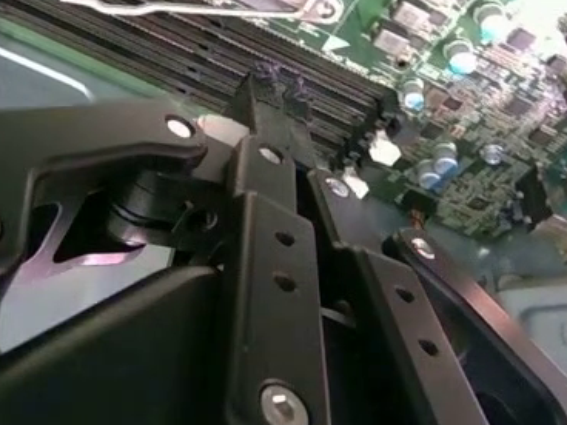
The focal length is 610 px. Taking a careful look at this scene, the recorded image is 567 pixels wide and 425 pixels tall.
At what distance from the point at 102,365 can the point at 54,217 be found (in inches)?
1.34

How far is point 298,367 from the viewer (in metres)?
0.07

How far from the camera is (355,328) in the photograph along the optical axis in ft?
0.31

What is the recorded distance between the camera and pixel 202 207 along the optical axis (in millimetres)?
111

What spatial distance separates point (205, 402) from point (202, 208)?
0.05m

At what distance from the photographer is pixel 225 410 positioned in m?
0.06

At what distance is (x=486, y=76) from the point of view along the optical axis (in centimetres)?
20.7

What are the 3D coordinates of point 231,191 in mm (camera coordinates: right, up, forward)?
(-9, 4, 104)

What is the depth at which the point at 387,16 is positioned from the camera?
7.55 inches

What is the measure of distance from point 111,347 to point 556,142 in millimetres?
199

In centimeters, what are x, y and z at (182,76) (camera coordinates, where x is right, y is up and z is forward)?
(-3.6, 4.8, 21.1)

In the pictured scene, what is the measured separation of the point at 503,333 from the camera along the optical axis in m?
0.11

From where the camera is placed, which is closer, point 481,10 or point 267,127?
point 267,127

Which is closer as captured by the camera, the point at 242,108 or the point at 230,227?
the point at 230,227

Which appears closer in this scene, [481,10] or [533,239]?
[481,10]

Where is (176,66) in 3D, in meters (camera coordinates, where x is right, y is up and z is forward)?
(-0.037, 0.051, 0.209)

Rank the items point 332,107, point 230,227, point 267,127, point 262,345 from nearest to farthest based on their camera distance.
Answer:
point 262,345 < point 230,227 < point 267,127 < point 332,107

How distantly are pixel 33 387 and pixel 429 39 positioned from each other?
6.75 inches

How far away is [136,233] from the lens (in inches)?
4.24

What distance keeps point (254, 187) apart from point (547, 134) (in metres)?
0.15

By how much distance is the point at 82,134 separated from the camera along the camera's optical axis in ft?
0.30

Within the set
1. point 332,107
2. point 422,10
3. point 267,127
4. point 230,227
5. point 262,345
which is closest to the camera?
point 262,345
